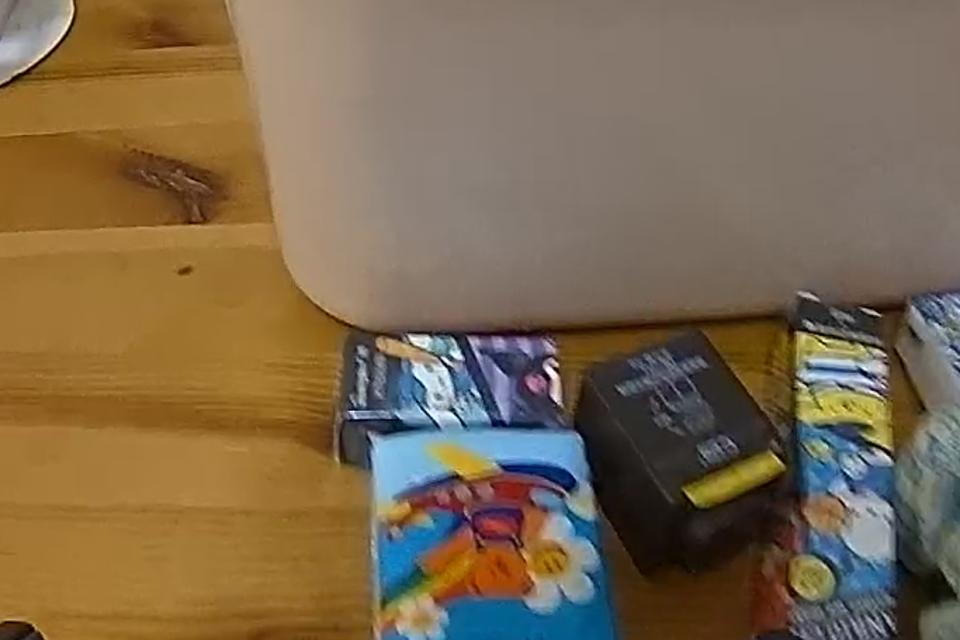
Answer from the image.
Does nudging the long yellow-blue pack at pixel <837, 509> on its left side, as the camera sees it, move it farther or closer, relative to the bright blue cartoon pack at pixel <492, 580>? -> Farther
To bring the bright blue cartoon pack at pixel <492, 580> toward the long yellow-blue pack at pixel <837, 509>, should the gripper drag it rightward in the image? -> Yes
Which side of the image centre is crowded by the beige plastic bin at pixel <738, 87>, left or right? -> Right
